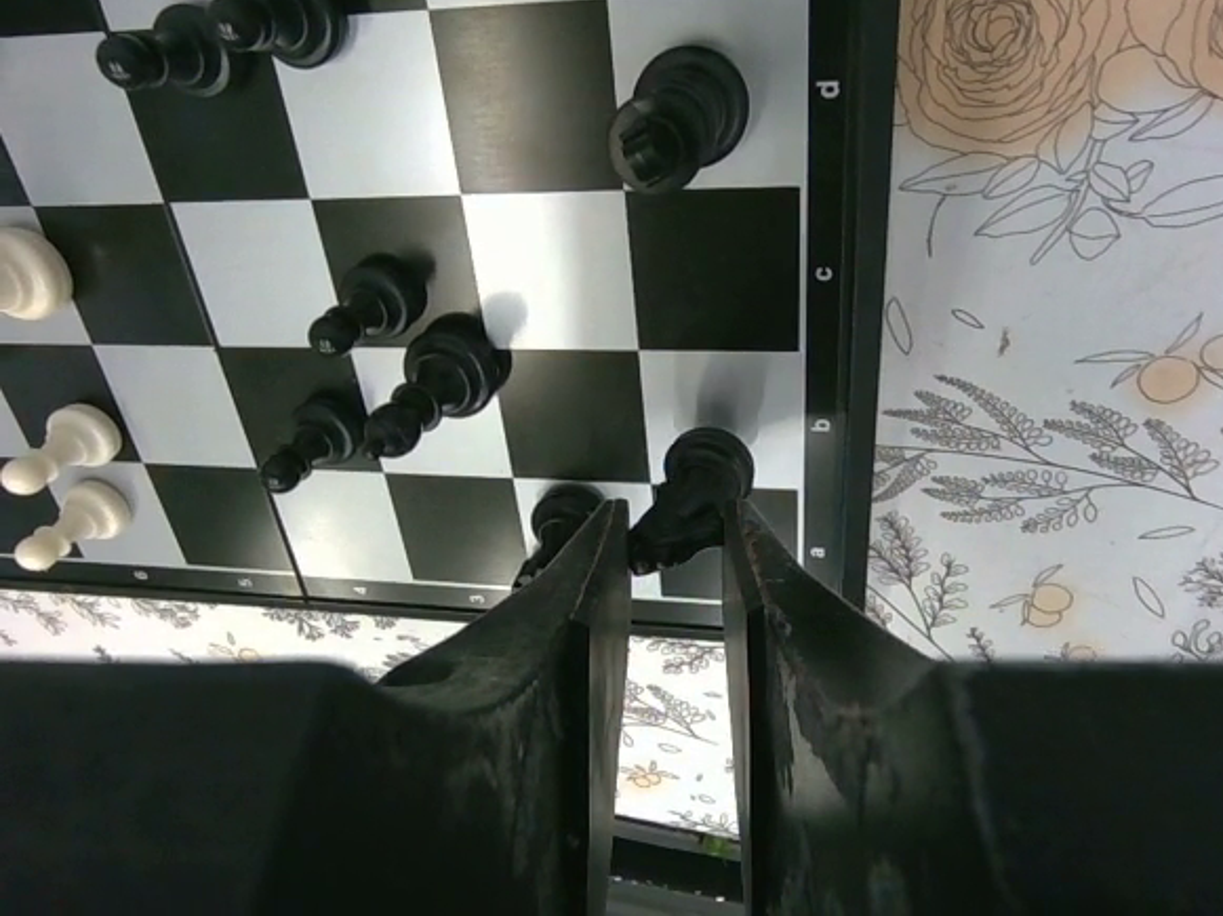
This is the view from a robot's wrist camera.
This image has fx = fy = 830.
How wide does the hand have to open to take the small black pawn at (x=382, y=293)? Roughly is fine. Write numbers in words.
fourteen millimetres

What's the camera's distance to the chessboard? Roughly is fine. Write numbers in words.
one hundred sixty-six millimetres

Tell me the distance between the small black pawn at (x=382, y=293) and the chessboard at (x=207, y=222). Roughly is fine. Write numbers in words.
forty-one millimetres

